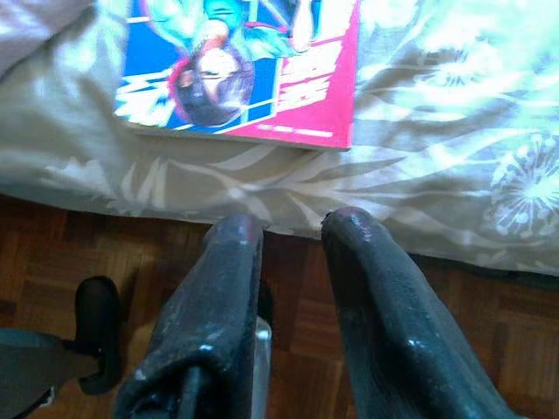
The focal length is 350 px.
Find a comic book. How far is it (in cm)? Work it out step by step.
Position in the image: (253, 70)
Edge pixels: (126, 61), (354, 75)
Apparent size = √((354 − 126)² + (75 − 61)²) = 228 px
Actual size ≈ 17.1 cm
Distance from the camera = focal length × actual size / apparent size = 350 × 17.1 / 228 = 26.3 cm
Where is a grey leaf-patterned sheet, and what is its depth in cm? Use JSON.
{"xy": [452, 159], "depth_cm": 28.9}
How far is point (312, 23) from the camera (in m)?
0.266
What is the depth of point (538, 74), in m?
0.292
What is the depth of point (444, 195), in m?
0.295
